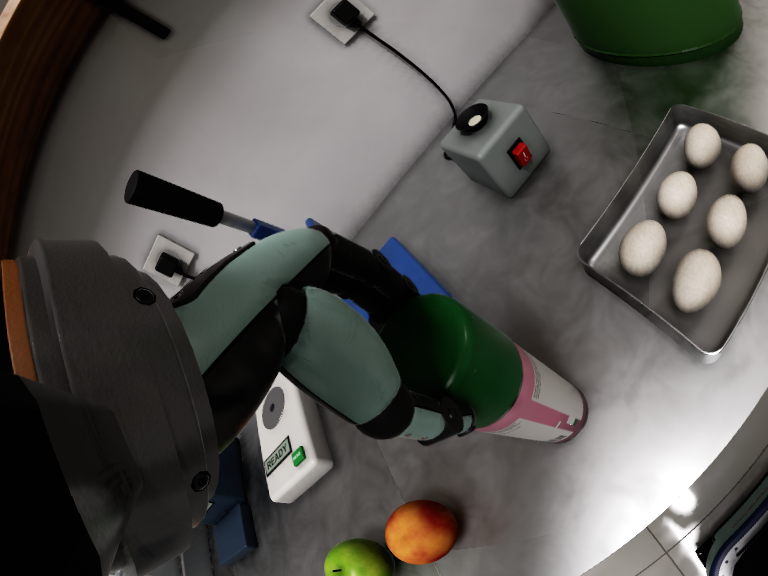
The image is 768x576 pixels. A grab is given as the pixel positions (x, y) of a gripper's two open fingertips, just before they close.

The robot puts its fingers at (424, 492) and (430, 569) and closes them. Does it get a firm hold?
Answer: Yes

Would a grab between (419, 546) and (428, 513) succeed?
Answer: No

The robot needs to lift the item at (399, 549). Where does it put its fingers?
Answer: [[419, 490], [434, 571]]

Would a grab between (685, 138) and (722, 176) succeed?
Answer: Yes

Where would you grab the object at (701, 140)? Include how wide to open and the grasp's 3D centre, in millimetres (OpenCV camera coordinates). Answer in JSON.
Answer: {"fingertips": [[673, 171], [730, 142]], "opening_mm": 85, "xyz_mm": [330, -136, 218]}

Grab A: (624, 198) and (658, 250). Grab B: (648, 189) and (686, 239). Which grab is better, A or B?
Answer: B

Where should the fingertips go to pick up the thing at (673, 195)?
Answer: [[648, 219], [707, 188]]

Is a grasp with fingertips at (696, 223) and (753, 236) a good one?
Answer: Yes

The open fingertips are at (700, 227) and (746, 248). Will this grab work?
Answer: Yes

